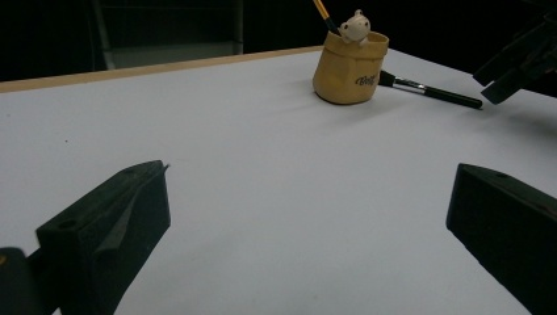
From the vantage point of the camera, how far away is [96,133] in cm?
25.8

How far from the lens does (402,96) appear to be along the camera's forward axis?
1.327ft

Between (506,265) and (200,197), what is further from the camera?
(200,197)

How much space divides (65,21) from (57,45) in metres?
0.12

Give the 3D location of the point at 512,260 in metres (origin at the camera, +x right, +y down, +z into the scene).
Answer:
(0.057, 0.025, 0.069)

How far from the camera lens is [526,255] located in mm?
66

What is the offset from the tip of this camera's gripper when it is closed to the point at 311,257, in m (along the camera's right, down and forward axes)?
(0.010, 0.053, 0.057)

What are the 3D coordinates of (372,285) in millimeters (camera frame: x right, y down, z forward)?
(53, 72, 160)

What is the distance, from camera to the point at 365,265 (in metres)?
0.17

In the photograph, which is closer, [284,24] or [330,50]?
[330,50]

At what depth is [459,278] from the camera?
0.553 feet

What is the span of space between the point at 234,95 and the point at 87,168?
0.19 meters

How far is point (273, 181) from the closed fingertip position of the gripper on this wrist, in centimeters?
11.4

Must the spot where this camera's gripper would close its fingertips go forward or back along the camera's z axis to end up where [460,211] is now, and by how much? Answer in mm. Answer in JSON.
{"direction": "back", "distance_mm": 28}

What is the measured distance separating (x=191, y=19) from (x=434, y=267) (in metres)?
1.74

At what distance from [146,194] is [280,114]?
26.0 centimetres

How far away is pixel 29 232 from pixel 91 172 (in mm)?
59

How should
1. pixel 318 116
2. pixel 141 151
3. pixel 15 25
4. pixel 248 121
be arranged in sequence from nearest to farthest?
pixel 141 151, pixel 248 121, pixel 318 116, pixel 15 25

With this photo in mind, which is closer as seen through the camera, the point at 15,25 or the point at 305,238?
the point at 305,238

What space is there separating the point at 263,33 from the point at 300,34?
0.28 meters

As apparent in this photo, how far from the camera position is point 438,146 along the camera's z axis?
0.30 meters

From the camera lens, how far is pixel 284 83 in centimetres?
40.9

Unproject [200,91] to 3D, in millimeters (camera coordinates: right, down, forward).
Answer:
(-99, -84, 358)

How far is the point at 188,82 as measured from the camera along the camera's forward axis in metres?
0.38

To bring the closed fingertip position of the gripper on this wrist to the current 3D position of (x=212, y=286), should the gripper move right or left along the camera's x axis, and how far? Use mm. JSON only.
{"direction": "left", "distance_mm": 45}

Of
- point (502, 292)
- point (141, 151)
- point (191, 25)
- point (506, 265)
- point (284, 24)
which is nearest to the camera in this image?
point (506, 265)

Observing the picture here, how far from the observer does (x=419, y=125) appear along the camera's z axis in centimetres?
33.4
